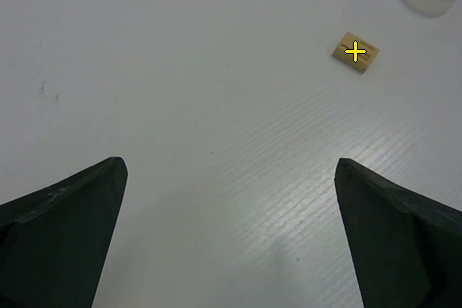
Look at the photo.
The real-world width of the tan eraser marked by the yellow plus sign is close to 3.1 centimetres.
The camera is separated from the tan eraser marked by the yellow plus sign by 29.7 centimetres.
